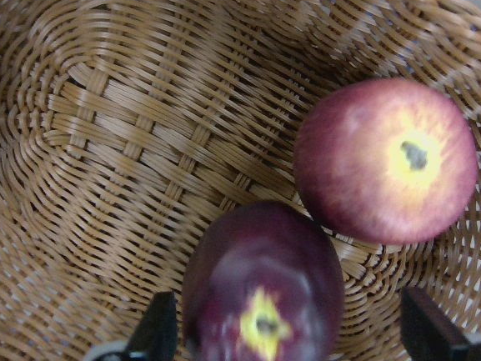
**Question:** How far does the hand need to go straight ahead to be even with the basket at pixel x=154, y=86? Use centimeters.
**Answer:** 5.9 centimeters more.

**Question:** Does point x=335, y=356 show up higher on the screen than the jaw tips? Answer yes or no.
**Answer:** No.

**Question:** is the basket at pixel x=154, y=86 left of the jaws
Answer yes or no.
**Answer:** Yes.

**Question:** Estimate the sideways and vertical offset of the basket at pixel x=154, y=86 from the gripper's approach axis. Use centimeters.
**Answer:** Move 6.8 centimeters to the left and 9.4 centimeters up.

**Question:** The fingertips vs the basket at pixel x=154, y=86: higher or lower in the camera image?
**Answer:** In the camera image, the fingertips appear lower than the basket at pixel x=154, y=86.

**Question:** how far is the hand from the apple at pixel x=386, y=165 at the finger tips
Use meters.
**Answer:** approx 0.069 meters

